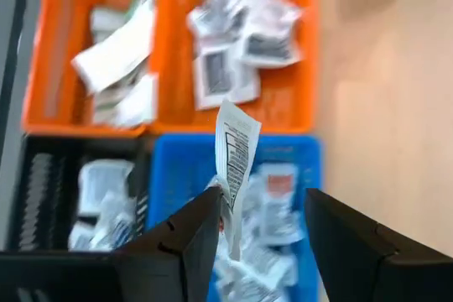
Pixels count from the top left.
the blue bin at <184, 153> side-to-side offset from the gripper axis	Left by 5.2 centimetres
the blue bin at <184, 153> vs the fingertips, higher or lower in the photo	Higher
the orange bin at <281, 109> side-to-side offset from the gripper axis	Right by 2.6 centimetres
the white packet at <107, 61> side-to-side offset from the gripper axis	Left by 13.0 centimetres
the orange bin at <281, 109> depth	22.9 centimetres
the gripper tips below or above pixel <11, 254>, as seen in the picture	Above
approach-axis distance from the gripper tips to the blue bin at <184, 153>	9.9 centimetres
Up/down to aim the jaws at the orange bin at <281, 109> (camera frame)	Up
